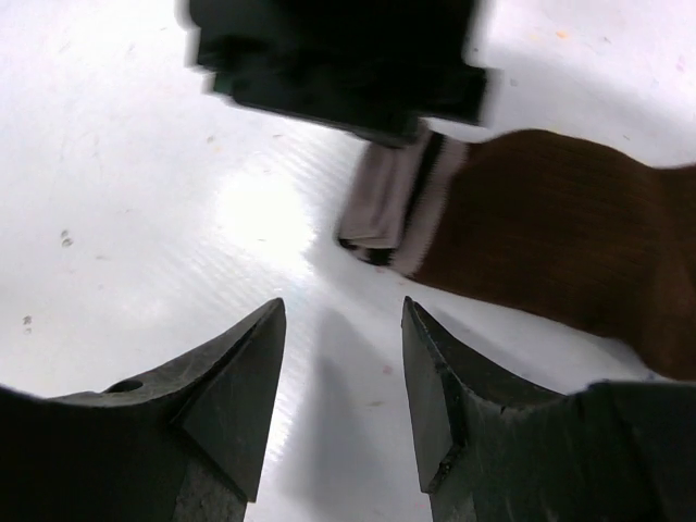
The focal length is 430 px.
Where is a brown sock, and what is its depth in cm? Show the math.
Position in the image: (545, 223)
Endpoints: (515, 307), (574, 138)
Span in pixels = √((574 - 515)² + (307 - 138)²) = 179 px
Real span ≈ 7.7 cm
Depth = focal length × real span / span in pixels = 430 × 7.7 / 179 = 18.5 cm
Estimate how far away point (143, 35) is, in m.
0.238
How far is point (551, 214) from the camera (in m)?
0.181
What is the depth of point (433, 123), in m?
0.207
